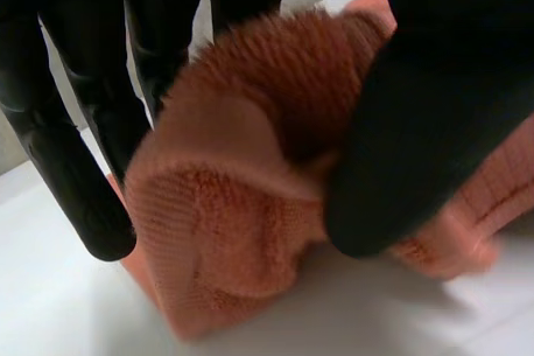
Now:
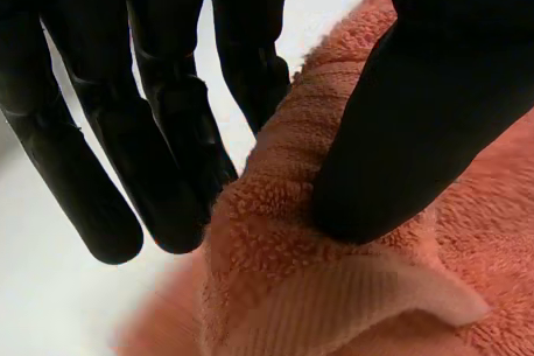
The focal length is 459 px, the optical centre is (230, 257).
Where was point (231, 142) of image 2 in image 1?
hidden
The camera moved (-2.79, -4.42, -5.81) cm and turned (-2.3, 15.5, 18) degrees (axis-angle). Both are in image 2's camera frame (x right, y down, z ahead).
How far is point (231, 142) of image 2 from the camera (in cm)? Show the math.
Same point in image 1: hidden, so can't triangulate
Estimated depth ≈ 34.6 cm
